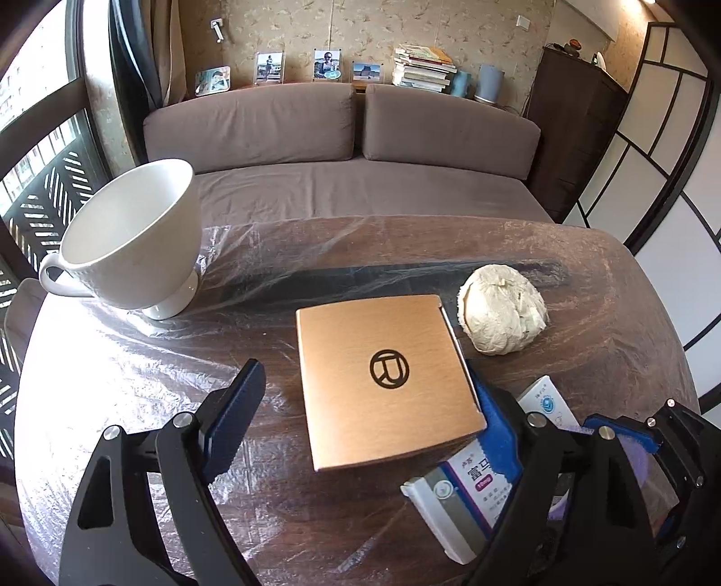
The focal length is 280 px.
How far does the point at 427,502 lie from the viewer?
3.34 inches

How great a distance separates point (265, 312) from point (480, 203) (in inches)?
43.91

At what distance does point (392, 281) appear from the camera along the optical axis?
0.168 metres

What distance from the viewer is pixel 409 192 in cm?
100.2

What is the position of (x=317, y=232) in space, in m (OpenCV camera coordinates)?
(-0.028, -0.043, 0.188)

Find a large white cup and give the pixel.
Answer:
(130, 244)

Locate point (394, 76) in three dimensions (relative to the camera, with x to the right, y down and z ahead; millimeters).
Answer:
(176, -1046, 1013)

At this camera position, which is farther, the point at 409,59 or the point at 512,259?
the point at 409,59

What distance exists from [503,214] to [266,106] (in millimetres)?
1056

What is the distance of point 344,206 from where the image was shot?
0.909 metres

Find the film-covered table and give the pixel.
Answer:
(135, 382)

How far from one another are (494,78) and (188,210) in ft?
5.210

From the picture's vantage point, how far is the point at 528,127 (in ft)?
3.293

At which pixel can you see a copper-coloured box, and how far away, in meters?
(383, 373), 0.085 meters

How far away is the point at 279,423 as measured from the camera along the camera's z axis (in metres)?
0.114

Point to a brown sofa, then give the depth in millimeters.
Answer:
[316, 181], 991 millimeters

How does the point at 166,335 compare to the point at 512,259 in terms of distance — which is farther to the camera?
the point at 512,259

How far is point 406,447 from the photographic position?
0.072 m

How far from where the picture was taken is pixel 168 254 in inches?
4.00

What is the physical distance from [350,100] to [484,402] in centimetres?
115.5

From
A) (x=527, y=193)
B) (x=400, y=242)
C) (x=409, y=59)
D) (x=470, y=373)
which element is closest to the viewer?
(x=470, y=373)
